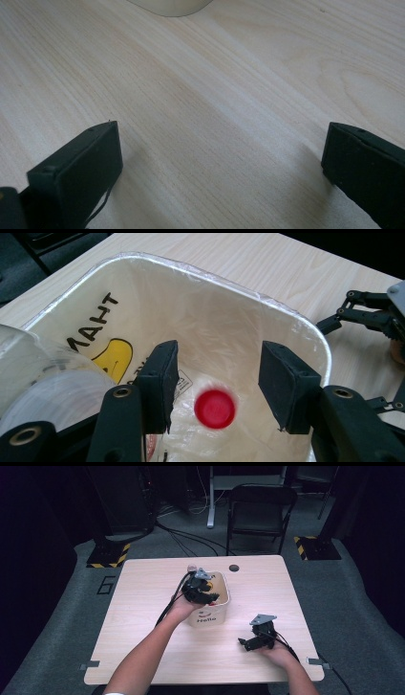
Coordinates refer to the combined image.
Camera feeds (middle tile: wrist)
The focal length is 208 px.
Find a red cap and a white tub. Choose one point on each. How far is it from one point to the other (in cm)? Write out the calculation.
Red cap: at (215, 408), depth ≈ 22.8 cm
White tub: at (306, 323), depth ≈ 11.6 cm
Difference across the image ≈ 9.2 cm
Depth difference = 22.8 − 11.6 = 11.2 cm
Straight-line distance = √(difference across the image² + depth difference²) = √(9.2² + 11.2²) = 14.5 cm
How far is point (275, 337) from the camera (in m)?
0.136
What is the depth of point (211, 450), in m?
0.207
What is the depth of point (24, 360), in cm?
11.2
